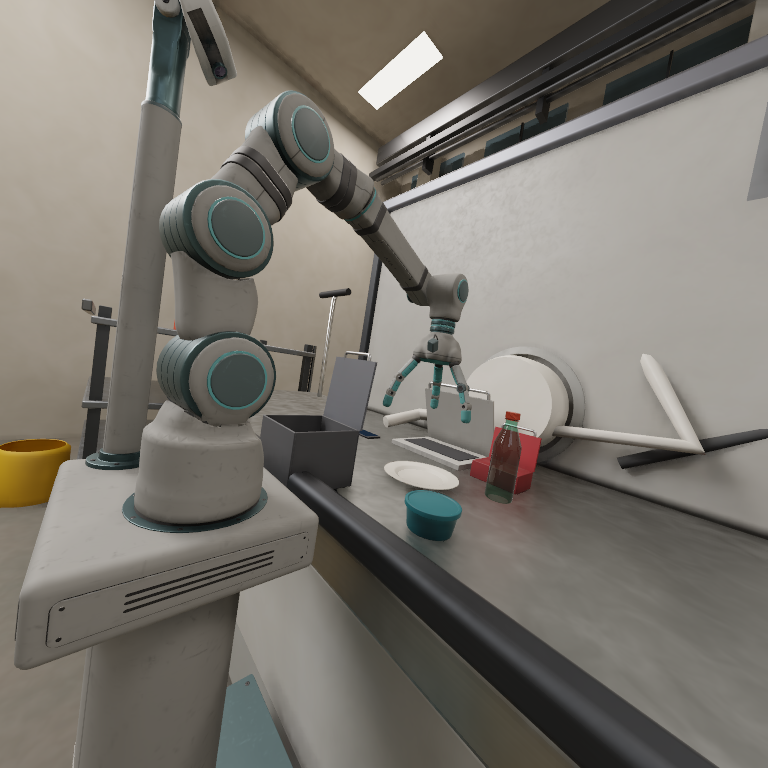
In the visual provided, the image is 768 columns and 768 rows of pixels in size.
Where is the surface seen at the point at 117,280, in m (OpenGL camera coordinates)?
(-2.609, 1.013, -2.978)

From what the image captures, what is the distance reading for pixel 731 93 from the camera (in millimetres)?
851

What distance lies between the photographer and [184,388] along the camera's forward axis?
35.0cm

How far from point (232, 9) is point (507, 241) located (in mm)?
4381

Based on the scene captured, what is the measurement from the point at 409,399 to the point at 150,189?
4.332 feet

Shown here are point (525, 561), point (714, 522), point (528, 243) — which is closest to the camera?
point (525, 561)

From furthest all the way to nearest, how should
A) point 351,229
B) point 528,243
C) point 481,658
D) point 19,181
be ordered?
point 351,229 > point 19,181 > point 528,243 > point 481,658

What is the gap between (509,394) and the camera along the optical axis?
1.097 m

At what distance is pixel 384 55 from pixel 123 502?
4.910 meters

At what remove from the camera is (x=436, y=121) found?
146.32 inches

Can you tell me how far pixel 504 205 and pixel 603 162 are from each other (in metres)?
0.355

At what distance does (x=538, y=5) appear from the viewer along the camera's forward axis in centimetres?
276.5

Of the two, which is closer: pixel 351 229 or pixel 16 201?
pixel 16 201

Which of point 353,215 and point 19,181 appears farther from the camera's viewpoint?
point 19,181

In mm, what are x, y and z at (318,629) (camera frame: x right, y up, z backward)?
(-144, -540, -669)

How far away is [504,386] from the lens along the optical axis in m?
1.113

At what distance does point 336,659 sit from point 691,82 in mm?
1784

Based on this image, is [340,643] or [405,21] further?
[405,21]

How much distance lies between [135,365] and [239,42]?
15.992 feet

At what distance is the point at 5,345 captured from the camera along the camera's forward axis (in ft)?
8.434

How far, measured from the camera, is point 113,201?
288.1 centimetres

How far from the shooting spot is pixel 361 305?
4988mm

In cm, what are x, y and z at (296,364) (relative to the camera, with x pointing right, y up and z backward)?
(-125.7, 28.0, -436.9)
